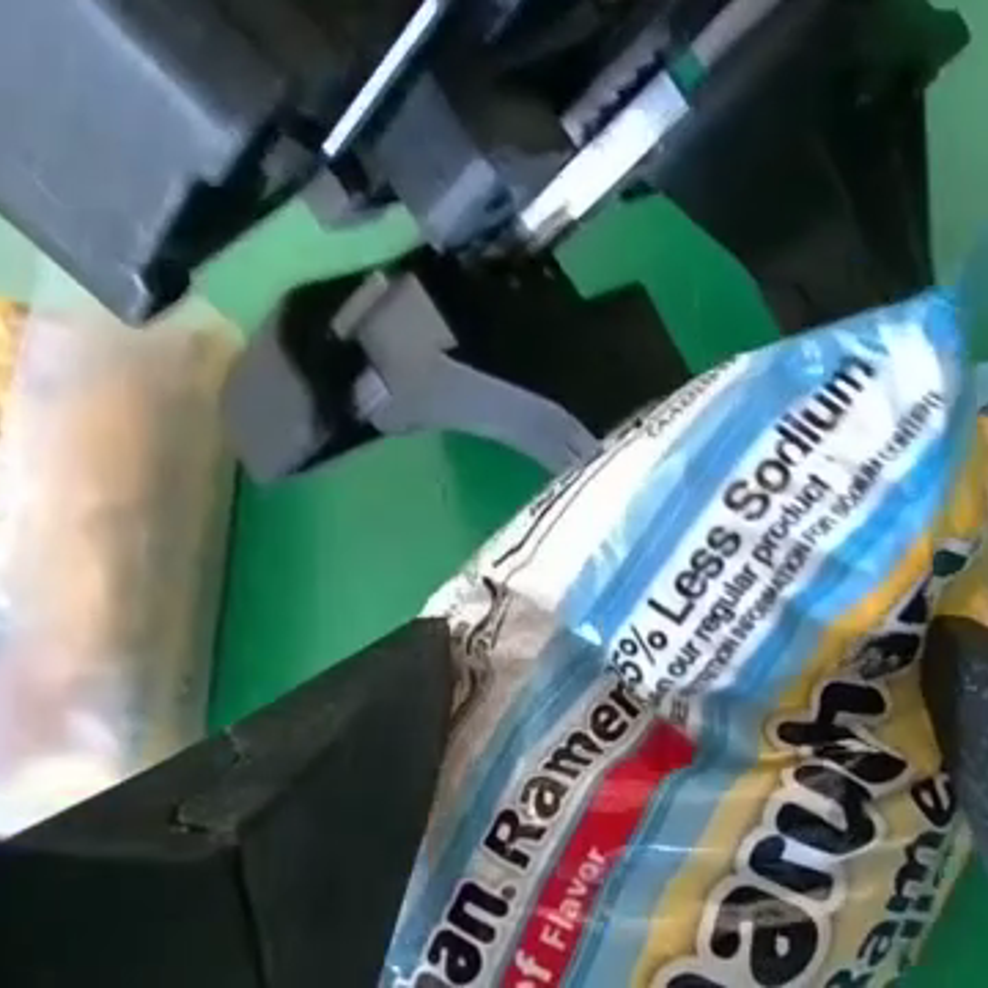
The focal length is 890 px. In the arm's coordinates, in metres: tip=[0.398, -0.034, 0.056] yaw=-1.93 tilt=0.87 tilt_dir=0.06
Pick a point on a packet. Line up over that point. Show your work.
Packet: pixel (698, 835)
Spot straight below the gripper: (693, 659)
Offset right in the image ≈ 0.000 m
Offset up in the image ≈ -0.020 m
Image right, in the arm's axes = (cos(yaw), sin(yaw)) = (cos(-1.93), sin(-1.93)) = (-0.352, -0.936)
Image up, in the arm's axes = (-sin(yaw), cos(yaw)) = (0.936, -0.352)
Move = offset right · image right + offset up · image up = 0.000 · (-0.352, -0.936) + (-0.020) · (0.936, -0.352) = (-0.019, 0.007) m
Target = tip + move = (0.398, -0.034) + (-0.019, 0.007) = (0.379, -0.027) m
Distance to move = √((-0.019)² + 0.007²) = 0.02025 m
Already lined up (within 0.02 m)? 0.02025 ≥ 0.02, so no
